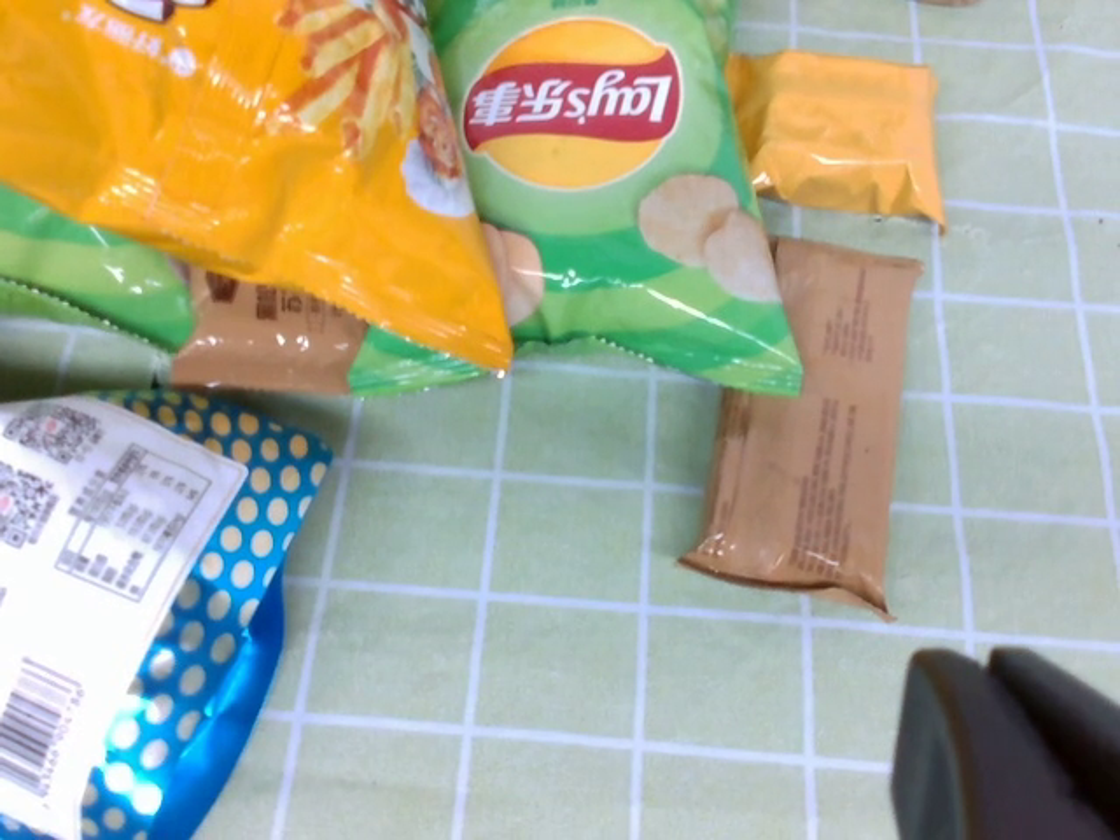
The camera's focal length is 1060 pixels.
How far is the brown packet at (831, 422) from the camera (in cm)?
32.2
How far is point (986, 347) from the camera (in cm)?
36.1
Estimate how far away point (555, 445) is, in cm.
34.1
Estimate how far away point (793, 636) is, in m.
0.317
